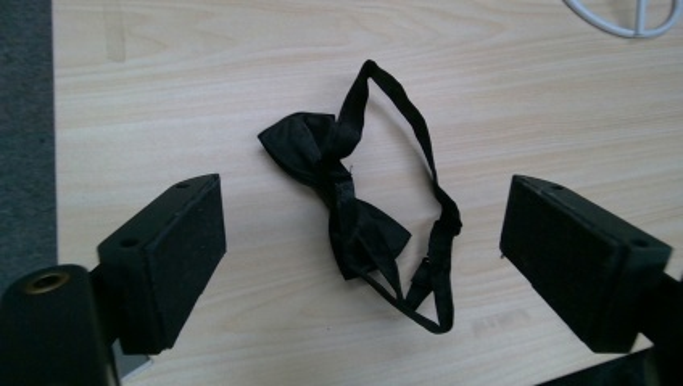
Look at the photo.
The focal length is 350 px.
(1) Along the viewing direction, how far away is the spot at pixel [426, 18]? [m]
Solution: Close to 0.256 m.
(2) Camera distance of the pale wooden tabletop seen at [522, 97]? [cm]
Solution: The depth is 25.4 cm.
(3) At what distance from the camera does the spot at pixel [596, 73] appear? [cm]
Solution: Close to 27.5 cm.
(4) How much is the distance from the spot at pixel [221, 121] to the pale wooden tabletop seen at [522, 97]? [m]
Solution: Approximately 0.210 m.
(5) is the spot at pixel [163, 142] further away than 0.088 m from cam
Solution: Yes
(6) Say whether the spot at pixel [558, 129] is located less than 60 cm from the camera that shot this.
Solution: Yes
